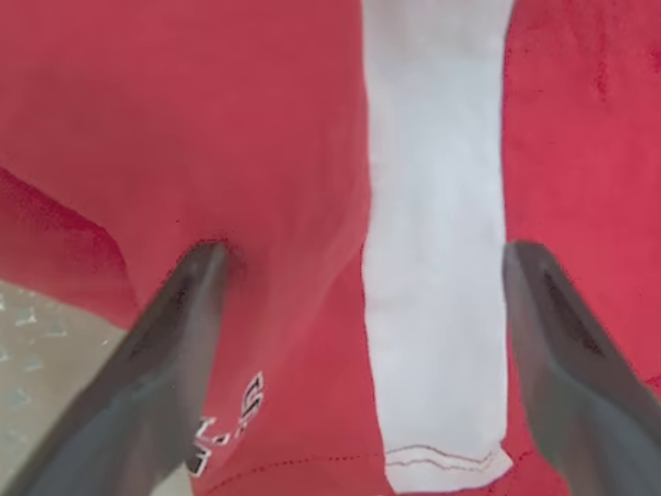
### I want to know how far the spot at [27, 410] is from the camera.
18.0 cm

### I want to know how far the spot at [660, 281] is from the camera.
17.4 cm

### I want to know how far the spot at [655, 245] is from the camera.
16.9 cm

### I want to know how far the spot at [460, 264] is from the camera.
16.1 cm

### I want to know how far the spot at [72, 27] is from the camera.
9.1 cm

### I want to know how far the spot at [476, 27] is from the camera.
13.1 cm

